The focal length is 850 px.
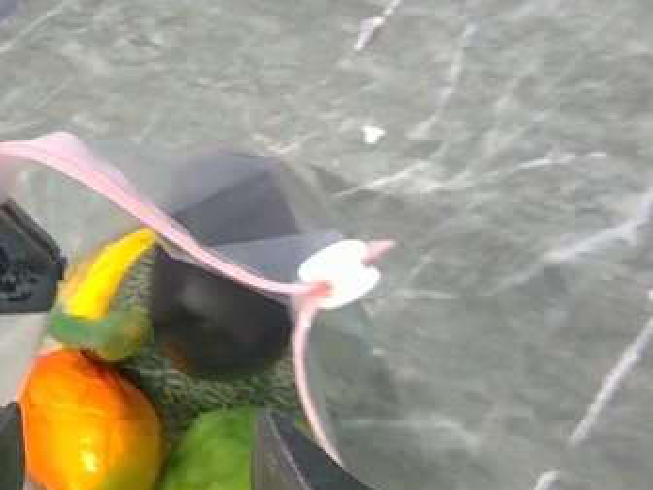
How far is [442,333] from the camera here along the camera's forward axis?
44.0 centimetres

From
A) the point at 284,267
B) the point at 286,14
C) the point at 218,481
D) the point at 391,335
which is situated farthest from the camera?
the point at 286,14

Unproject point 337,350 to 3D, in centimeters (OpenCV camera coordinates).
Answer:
(0.4, 5.6, 44.8)

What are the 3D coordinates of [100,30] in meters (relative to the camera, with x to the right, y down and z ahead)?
(-0.165, -0.156, 0.607)

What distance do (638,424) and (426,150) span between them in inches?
7.22

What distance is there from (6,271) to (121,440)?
5.26 inches

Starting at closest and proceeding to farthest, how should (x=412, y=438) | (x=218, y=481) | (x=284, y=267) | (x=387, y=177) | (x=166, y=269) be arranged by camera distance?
(x=284, y=267)
(x=166, y=269)
(x=218, y=481)
(x=412, y=438)
(x=387, y=177)

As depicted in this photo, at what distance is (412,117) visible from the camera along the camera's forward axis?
508 mm

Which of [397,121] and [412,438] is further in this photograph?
[397,121]

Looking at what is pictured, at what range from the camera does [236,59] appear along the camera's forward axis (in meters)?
0.563

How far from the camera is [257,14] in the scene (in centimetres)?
57.7

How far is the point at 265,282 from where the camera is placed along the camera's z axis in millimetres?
192

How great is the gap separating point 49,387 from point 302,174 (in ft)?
0.799

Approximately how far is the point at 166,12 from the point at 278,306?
43.0 cm

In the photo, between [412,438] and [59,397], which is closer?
[59,397]

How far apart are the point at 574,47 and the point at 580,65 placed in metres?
0.013

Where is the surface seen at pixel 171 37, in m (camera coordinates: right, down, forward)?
(-0.108, -0.142, 0.586)

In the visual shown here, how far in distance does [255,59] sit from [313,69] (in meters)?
0.042

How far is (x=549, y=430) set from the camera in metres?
0.407

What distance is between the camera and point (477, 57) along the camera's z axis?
520mm

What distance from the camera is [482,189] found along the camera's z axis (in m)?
0.476

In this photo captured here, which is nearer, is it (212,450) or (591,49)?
(212,450)

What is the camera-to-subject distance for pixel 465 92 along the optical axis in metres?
0.510
